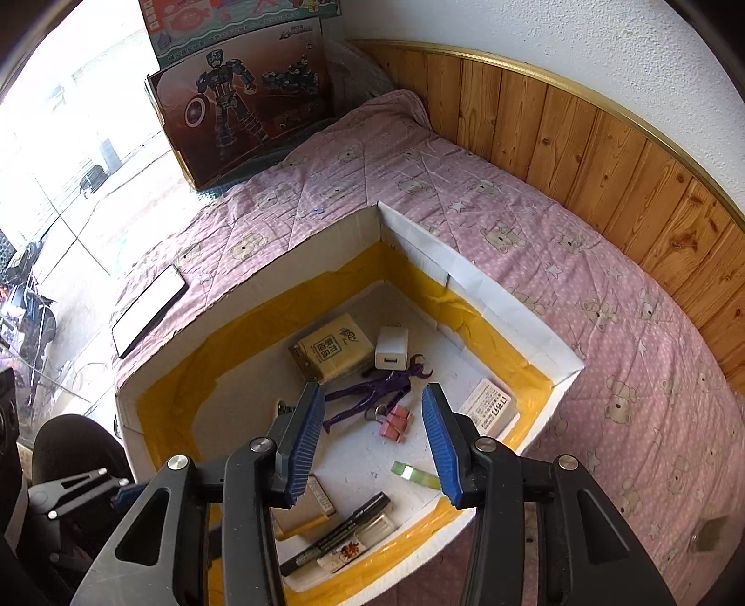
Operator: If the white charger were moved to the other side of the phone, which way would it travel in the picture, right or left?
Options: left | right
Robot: left
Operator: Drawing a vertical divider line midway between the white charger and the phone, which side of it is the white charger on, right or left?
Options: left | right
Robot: right
